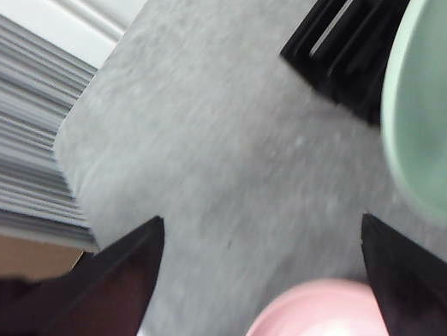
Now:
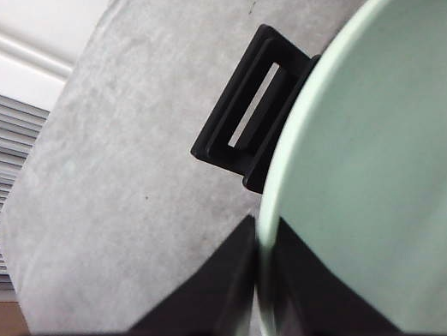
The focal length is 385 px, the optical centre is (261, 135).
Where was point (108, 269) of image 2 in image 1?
[172, 169]
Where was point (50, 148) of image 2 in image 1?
[115, 75]
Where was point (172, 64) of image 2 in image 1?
[244, 5]
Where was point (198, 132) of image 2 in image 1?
[266, 59]
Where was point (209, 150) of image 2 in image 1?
[296, 52]
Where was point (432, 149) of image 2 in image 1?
out of view
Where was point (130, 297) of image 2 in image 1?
[194, 189]
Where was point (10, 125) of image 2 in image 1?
[50, 70]
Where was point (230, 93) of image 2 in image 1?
[320, 8]
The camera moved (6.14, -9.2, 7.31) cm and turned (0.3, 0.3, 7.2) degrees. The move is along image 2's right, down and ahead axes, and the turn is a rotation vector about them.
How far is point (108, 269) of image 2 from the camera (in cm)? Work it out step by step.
In image 1: (172, 169)
Lens distortion: small
Corrected for the turn = (172, 169) rotated by (-0.3, -0.3, -7.2) degrees = (175, 182)
Parallax in y = 182 − 269 = -87 px
Pixels from centre = 182 − 135 = 47 px
Depth = (focal length × move down − pixels from centre × move ahead) / parallax = (385 × (-9.2) − 47 × 7.31) / (-87) = (-3542 − 343.57) / (-87) = -3885.57 / (-87) = 44.7 cm
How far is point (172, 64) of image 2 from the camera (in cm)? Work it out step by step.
In image 1: (244, 5)
Lens distortion: small
Corrected for the turn = (244, 5) rotated by (-0.3, -0.3, -7.2) degrees = (226, 10)
Parallax in x = 226 − 172 = 54 px
Pixels from centre = 226 − 261 = -35 px
Depth = (focal length × move right − pixels from centre × move ahead) / parallax = (385 × 6.14 − (-35) × 7.31) / 54 = (2363.9 − (-255.85)) / 54 = 2619.75 / 54 = 48.5 cm
